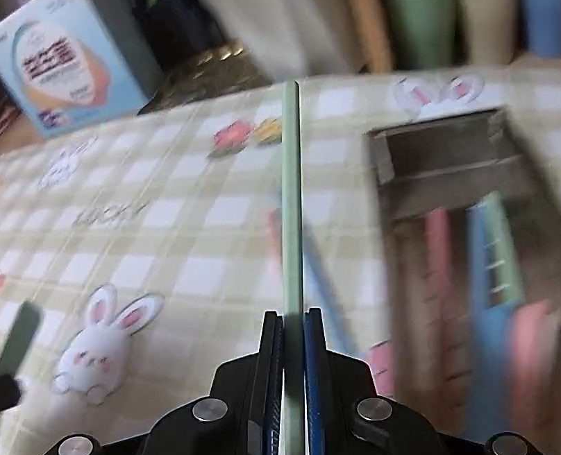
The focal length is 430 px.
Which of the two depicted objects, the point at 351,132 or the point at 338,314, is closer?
the point at 338,314

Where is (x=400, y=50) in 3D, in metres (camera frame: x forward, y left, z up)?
(0.395, -0.120, 0.179)

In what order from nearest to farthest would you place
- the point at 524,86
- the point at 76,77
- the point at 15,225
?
the point at 524,86 < the point at 15,225 < the point at 76,77

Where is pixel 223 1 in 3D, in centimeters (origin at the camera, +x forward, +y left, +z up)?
(37.5, 5.6, 22.1)

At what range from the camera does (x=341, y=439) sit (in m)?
0.07

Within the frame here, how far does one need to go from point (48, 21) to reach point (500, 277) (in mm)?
640

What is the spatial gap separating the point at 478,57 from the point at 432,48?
0.06 meters

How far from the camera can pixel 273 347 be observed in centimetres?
10.1

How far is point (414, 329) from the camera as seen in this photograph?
214 mm

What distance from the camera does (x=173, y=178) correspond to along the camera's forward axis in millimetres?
389

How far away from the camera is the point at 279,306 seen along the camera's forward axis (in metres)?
0.25

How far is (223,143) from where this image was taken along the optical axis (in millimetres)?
402

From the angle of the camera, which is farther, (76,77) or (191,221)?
(76,77)

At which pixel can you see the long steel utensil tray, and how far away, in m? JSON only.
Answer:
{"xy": [445, 167], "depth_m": 0.282}

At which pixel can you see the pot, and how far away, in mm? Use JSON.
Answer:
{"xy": [257, 1], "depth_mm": 363}

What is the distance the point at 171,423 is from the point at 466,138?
25.9 cm

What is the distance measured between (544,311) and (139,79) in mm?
588

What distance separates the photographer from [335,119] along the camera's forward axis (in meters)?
0.36

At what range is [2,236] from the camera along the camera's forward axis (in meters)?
0.44
